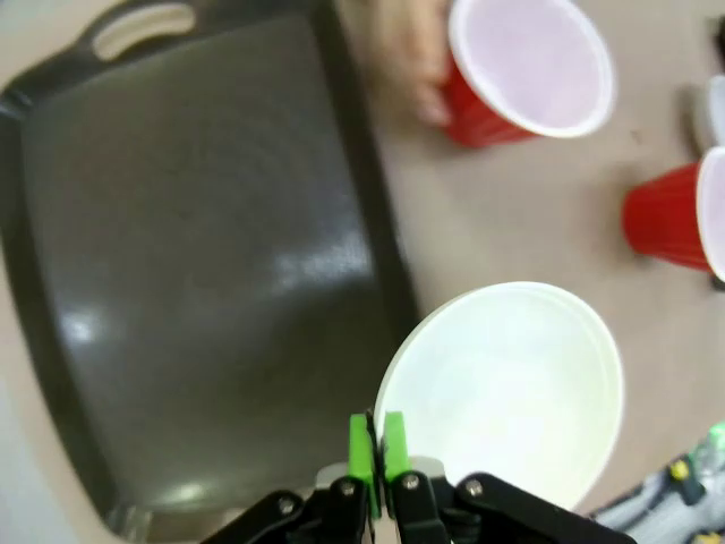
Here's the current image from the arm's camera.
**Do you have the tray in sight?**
Yes

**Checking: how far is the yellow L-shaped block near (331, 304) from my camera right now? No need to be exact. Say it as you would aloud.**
No yellow L-shaped block in this image

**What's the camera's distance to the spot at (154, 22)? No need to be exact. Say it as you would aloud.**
Twenty-three centimetres

